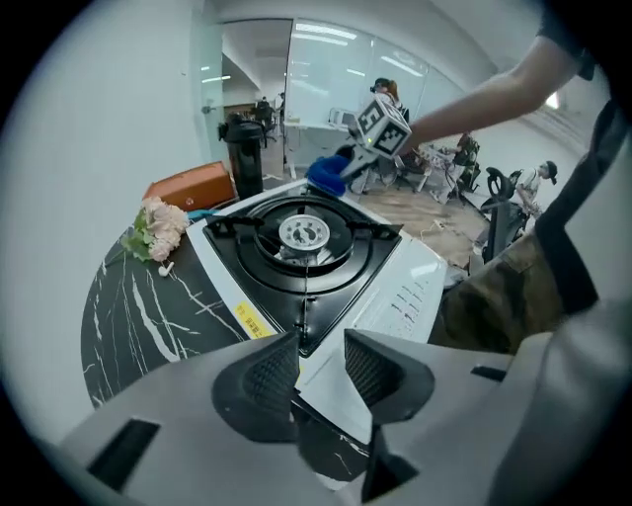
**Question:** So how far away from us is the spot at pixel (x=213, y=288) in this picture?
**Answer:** 21.4 cm

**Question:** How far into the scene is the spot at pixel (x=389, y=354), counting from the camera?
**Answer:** 6.2 cm

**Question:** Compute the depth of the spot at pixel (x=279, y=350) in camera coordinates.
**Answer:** 8.6 cm

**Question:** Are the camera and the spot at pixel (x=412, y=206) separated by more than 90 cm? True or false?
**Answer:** true

